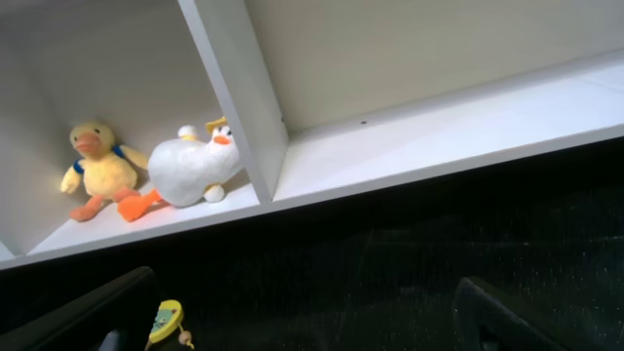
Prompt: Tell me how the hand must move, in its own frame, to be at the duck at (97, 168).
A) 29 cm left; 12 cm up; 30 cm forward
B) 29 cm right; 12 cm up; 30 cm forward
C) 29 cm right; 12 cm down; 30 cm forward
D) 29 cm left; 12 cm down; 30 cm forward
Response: D) 29 cm left; 12 cm down; 30 cm forward

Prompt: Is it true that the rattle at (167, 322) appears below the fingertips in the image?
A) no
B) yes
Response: B) yes

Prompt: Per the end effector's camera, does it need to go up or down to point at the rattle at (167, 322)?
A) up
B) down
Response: B) down

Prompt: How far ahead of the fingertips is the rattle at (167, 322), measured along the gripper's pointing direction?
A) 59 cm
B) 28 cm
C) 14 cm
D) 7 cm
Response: C) 14 cm

